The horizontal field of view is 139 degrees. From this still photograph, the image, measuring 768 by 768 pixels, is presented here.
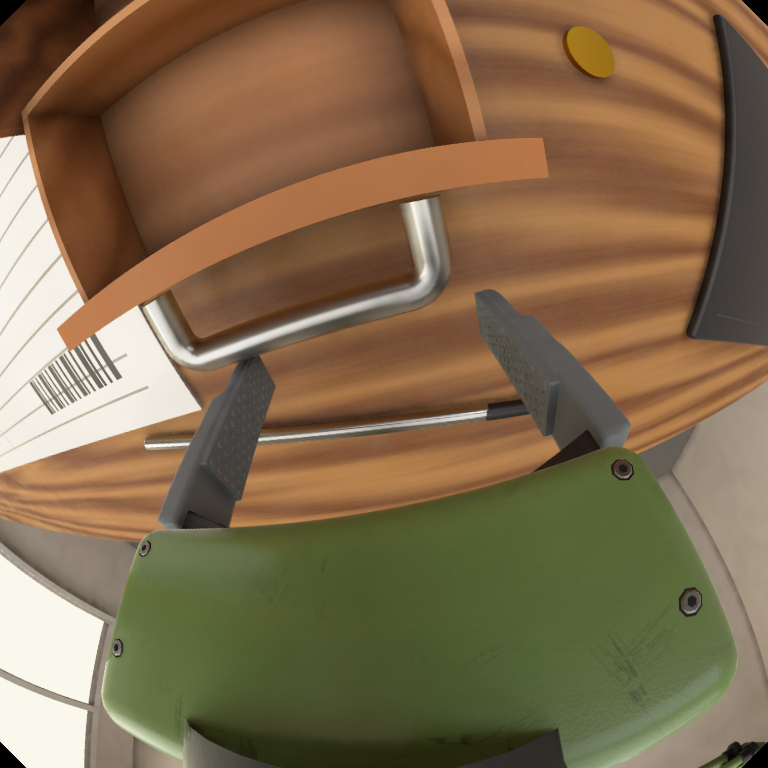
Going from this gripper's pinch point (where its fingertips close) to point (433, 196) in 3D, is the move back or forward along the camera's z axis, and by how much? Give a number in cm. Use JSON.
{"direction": "back", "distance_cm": 4.7}

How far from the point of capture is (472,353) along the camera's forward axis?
20.2cm

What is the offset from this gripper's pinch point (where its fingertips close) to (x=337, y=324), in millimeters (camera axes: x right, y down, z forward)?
(-10, -3, -25)

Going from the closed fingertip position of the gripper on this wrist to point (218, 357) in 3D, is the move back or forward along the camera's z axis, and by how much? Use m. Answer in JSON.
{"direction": "back", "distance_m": 0.021}

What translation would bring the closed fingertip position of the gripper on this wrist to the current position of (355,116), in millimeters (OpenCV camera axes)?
(-5, -96, -43)

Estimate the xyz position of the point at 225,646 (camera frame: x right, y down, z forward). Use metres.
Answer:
(-0.024, 0.040, 0.032)

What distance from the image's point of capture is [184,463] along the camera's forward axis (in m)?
0.09

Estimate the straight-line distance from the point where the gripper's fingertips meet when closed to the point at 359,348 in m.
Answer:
0.05

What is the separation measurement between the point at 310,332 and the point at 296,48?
13.3 centimetres

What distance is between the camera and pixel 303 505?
0.967 ft

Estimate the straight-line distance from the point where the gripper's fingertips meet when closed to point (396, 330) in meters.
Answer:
0.05

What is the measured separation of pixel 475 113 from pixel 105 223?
160 mm

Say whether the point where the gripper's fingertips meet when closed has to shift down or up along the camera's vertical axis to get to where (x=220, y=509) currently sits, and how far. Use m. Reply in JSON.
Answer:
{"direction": "down", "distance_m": 0.062}

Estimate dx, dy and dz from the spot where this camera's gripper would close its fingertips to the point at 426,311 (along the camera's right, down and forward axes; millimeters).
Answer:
(33, -23, 38)

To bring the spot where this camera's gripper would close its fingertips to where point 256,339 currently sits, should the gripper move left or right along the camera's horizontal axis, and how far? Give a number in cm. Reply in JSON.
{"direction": "left", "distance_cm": 4.4}

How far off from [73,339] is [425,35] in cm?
17.4

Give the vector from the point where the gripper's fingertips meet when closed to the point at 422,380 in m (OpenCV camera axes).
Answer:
(0.034, 0.017, 0.067)

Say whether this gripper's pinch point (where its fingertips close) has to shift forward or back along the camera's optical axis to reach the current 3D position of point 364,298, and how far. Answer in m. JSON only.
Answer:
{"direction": "back", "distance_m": 0.029}

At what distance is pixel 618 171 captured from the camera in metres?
0.13

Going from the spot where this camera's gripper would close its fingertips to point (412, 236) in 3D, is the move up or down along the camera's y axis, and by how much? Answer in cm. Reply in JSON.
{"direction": "up", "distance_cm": 3.3}
